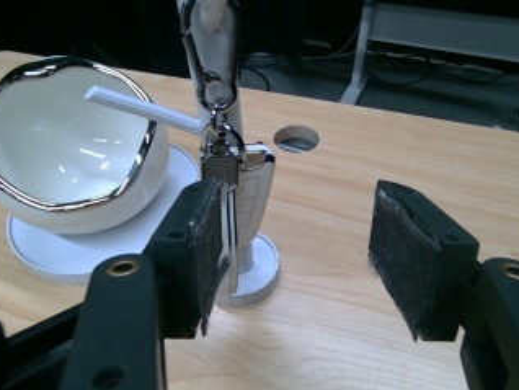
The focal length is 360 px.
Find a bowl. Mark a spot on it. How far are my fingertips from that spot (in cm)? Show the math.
Where the fingertips would meet: pixel (296, 216), depth ≈ 11.2 cm
Bowl: pixel (70, 155), depth ≈ 30.7 cm
Forward = object depth - fingertip depth = 30.7 - 11.2 = 19.5 cm
Right of the fingertips ≈ -18.1 cm
Down from the fingertips ≈ -4.1 cm
Straight-line distance = sqrt(forward^2 + right^2 + down^2) = sqrt(19.5^2 + (-18.1)^2 + (-4.1)^2) = 26.9 cm
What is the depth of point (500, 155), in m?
0.357
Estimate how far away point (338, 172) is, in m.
0.348
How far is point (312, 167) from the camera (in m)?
0.355
